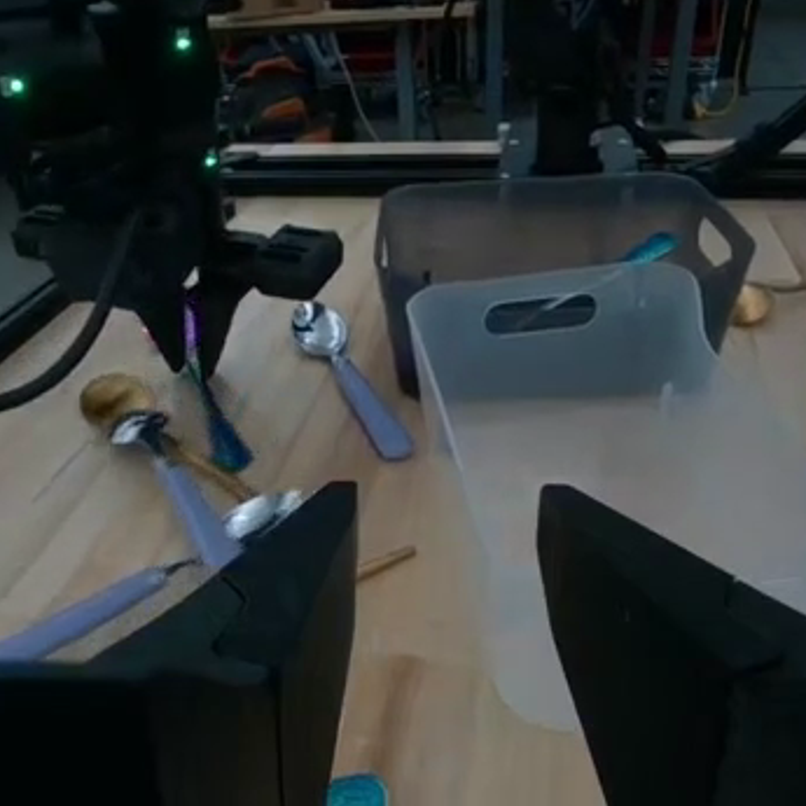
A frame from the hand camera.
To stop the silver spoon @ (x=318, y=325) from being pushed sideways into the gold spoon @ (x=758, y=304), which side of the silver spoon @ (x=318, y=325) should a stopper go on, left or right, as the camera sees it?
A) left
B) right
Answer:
B
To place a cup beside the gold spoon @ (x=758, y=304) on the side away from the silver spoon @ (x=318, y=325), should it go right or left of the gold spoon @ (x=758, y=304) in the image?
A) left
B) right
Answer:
B
